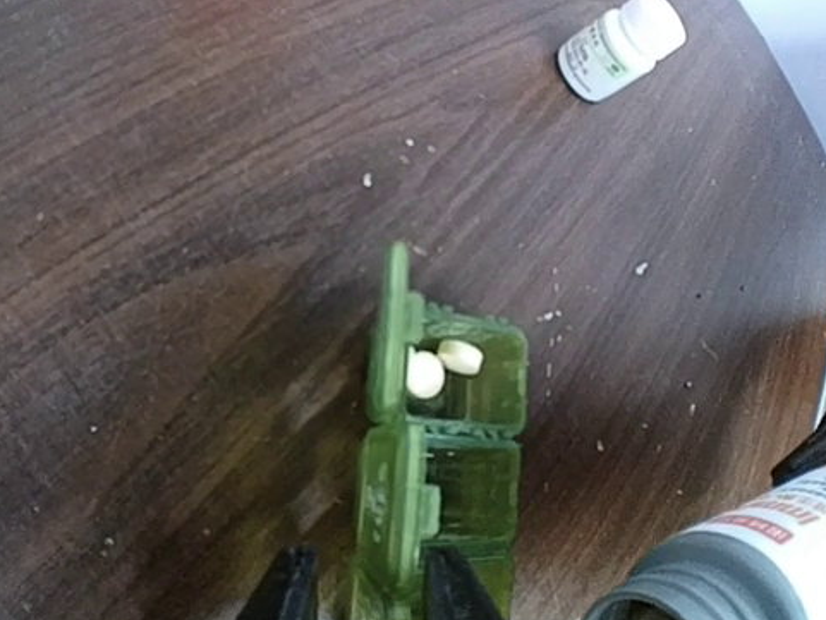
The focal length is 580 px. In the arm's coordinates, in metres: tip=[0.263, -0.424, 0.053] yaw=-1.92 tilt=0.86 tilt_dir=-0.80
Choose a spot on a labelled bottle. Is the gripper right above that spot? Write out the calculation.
Labelled bottle: pixel (619, 48)
Where the gripper would land: (291, 543)
Offset right in the image ≈ 0.111 m
Offset up in the image ≈ 0.167 m
Image right, in the arm's axes = (cos(yaw), sin(yaw)) = (cos(-1.92), sin(-1.92)) = (-0.342, -0.940)
Image up, in the arm's axes = (-sin(yaw), cos(yaw)) = (0.940, -0.342)
Move = offset right · image right + offset up · image up = 0.111 · (-0.342, -0.940) + 0.167 · (0.940, -0.342) = (0.119, -0.161) m
Target = tip + move = (0.263, -0.424) + (0.119, -0.161) = (0.382, -0.585) m
Length of the move = √(0.119² + (-0.161)²) = 0.200 m
Lined up (within 0.02 m)? 0.200 ≥ 0.02, so no
